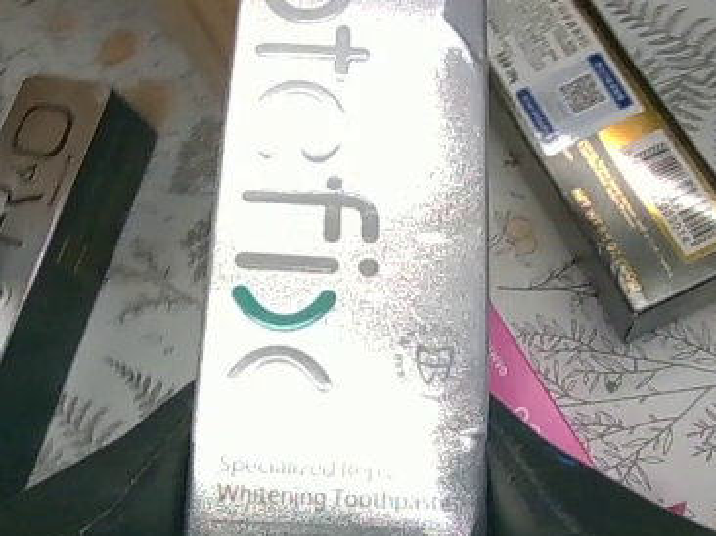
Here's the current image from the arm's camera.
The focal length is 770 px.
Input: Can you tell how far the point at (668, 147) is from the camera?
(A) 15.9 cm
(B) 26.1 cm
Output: (B)
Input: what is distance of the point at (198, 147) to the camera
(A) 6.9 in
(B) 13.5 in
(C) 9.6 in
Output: (B)
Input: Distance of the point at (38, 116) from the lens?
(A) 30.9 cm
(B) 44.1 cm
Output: (A)
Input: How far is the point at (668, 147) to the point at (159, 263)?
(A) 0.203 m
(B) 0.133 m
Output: (A)
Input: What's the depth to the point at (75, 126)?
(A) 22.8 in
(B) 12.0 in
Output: (B)
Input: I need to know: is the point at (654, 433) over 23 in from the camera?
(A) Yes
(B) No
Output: (B)
